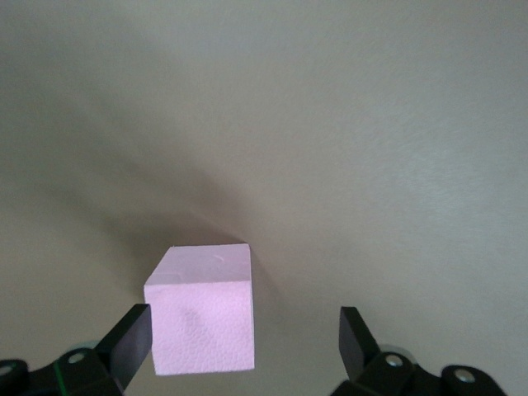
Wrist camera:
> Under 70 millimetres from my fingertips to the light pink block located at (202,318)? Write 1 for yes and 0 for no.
1
